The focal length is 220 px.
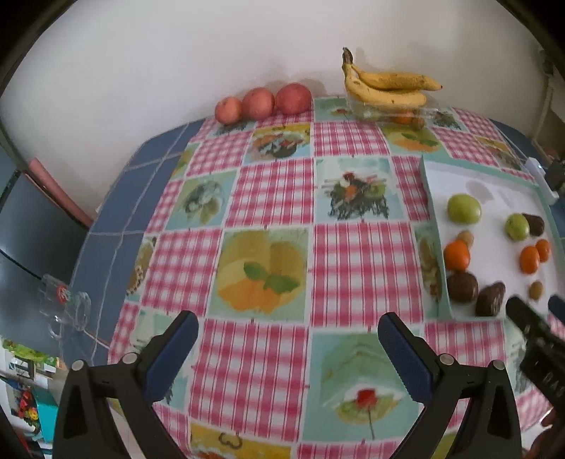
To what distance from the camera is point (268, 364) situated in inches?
7.78

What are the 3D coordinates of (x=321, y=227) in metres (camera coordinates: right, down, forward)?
(0.043, -0.026, 0.263)

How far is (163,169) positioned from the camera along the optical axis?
41.9 centimetres

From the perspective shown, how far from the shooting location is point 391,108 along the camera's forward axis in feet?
0.936

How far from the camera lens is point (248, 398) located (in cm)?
18.0

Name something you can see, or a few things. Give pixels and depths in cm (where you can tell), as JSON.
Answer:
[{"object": "glass mug", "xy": [65, 307]}, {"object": "tray", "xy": [455, 176], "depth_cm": 24.9}]

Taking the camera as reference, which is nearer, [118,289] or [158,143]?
[118,289]

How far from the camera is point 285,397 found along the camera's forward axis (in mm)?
176

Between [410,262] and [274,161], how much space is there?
256 mm

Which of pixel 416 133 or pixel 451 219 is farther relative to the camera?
pixel 416 133

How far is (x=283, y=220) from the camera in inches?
11.00

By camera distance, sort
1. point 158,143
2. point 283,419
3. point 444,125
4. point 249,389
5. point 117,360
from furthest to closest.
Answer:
point 158,143 > point 444,125 > point 117,360 > point 249,389 > point 283,419

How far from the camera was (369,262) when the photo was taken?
9.06 inches

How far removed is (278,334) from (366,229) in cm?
15.8

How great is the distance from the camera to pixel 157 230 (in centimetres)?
32.6

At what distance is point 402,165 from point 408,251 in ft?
0.477

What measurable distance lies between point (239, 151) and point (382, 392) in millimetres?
420

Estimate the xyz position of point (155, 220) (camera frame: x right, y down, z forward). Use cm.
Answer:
(-23.7, -5.1, 34.0)
